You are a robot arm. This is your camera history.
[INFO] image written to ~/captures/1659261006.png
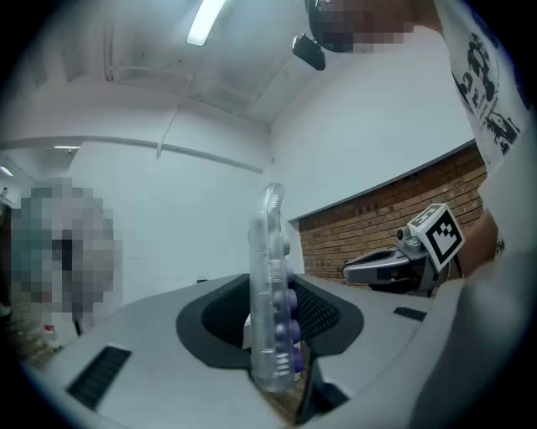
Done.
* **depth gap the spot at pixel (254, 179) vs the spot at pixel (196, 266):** 68cm
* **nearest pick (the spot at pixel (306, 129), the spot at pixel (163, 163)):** The spot at pixel (163, 163)
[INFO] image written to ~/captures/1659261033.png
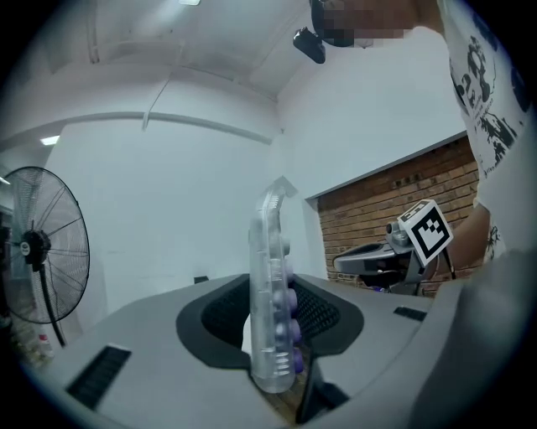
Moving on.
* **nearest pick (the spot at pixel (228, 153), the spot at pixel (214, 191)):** The spot at pixel (214, 191)
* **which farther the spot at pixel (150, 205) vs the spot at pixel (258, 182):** The spot at pixel (258, 182)
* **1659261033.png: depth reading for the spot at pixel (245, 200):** 107cm
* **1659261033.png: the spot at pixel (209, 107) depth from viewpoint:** 105cm
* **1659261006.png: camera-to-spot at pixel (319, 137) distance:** 129cm
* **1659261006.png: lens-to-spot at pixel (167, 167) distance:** 106cm
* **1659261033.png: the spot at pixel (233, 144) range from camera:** 115cm
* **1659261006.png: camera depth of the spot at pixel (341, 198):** 105cm
